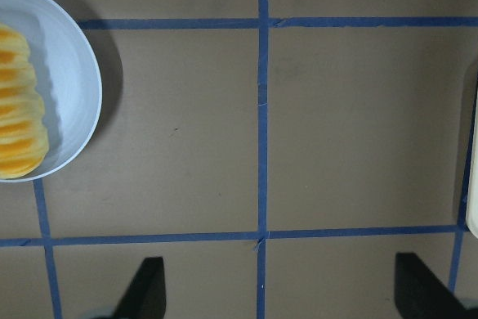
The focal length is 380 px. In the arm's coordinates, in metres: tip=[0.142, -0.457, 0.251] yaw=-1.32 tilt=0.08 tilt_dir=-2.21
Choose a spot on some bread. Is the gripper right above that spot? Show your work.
Bread: pixel (17, 147)
Spot straight below the gripper: (248, 139)
Error right in the image ≈ -0.222 m
Error up in the image ≈ 0.009 m (as if seen from straight overhead; perspective puts the point's pixel below the landing spot)
Image right, in the arm's axes = (cos(yaw), sin(yaw)) = (cos(-1.32), sin(-1.32)) = (0.248, -0.969)
Image up, in the arm's axes = (-sin(yaw), cos(yaw)) = (0.969, 0.248)
Move = error right · image right + error up · image up = -0.222 · (0.248, -0.969) + 0.009 · (0.969, 0.248) = (-0.046, 0.217) m
Target = tip + move = (0.142, -0.457) + (-0.046, 0.217) = (0.096, -0.240) m
Distance to move = √((-0.046)² + 0.217²) = 0.222 m
Lined up (within 0.02 m)? 0.222 ≥ 0.02, so no
